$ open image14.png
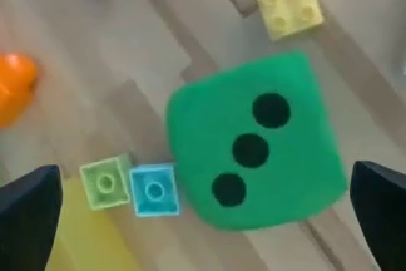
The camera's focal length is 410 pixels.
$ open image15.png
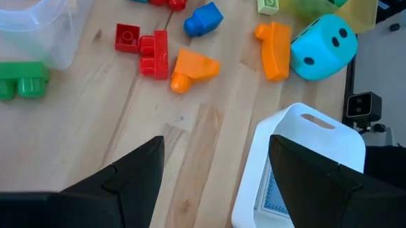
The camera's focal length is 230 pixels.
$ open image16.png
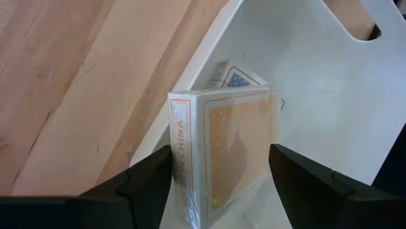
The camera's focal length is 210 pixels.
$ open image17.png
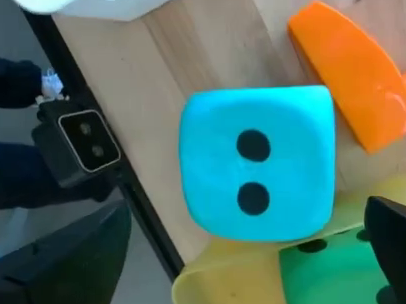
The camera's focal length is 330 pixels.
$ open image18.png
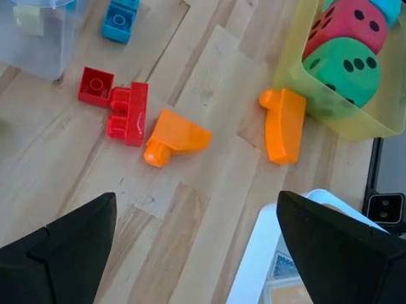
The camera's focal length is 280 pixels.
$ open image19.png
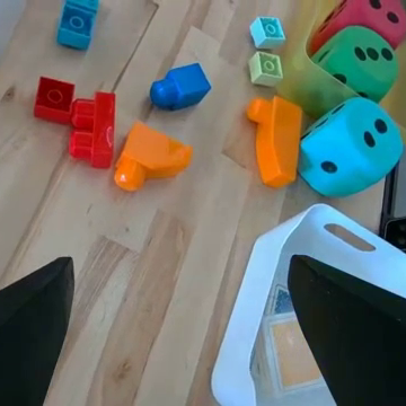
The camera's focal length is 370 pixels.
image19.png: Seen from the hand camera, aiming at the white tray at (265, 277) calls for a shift down.
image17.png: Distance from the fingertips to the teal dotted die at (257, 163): 5.7 centimetres.
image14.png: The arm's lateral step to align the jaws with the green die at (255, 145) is 2.6 centimetres right.
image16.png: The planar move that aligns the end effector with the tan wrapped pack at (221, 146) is 0.2 centimetres left and 0.7 centimetres up.
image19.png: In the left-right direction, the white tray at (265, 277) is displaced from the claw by 9.1 centimetres right.
